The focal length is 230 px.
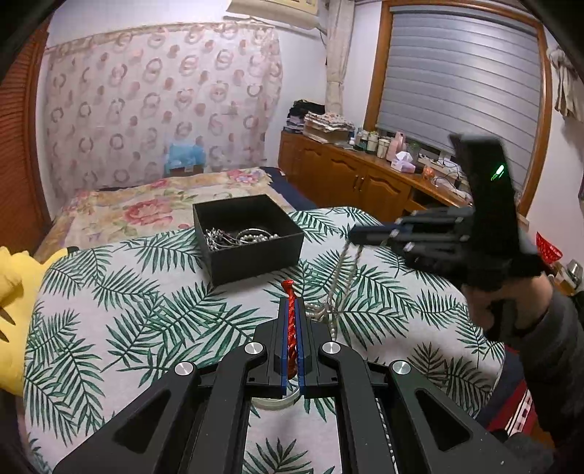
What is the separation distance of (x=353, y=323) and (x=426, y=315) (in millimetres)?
125

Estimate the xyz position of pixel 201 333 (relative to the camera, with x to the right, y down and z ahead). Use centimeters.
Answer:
(-9.8, 9.2, 21.7)

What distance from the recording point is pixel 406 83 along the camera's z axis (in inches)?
51.09

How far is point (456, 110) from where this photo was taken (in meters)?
1.052

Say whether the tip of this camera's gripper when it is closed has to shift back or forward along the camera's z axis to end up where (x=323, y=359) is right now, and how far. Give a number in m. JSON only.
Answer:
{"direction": "back", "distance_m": 0.055}

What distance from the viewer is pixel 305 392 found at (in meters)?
0.068

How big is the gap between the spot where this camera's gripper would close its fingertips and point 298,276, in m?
0.183

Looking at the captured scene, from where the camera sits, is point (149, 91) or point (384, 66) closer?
point (149, 91)

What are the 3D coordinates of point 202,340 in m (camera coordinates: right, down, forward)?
(-0.094, 0.097, 0.210)

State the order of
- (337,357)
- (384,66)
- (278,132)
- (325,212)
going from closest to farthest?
1. (337,357)
2. (325,212)
3. (384,66)
4. (278,132)

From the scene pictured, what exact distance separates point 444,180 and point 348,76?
138.3 cm

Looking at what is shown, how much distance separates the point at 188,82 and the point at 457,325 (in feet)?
7.345

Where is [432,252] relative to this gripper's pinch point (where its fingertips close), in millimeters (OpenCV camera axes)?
(100, -32, 7)

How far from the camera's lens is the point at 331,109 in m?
1.851

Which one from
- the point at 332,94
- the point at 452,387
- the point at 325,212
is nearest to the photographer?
the point at 452,387

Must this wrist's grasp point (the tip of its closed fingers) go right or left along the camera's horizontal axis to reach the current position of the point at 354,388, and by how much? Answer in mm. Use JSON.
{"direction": "right", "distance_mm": 19}

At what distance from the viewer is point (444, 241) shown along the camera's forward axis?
0.461ft

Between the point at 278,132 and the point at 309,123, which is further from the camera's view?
the point at 278,132

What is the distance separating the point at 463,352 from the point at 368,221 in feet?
1.112

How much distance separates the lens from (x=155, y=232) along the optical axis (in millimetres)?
803

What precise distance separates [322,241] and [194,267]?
0.713ft

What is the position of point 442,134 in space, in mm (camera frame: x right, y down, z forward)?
(1118, -846, 1230)

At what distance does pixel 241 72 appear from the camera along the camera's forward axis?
1548mm

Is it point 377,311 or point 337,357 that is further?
point 377,311

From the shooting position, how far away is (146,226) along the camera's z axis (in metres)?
0.825

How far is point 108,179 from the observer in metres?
1.445

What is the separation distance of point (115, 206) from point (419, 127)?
84.25 inches
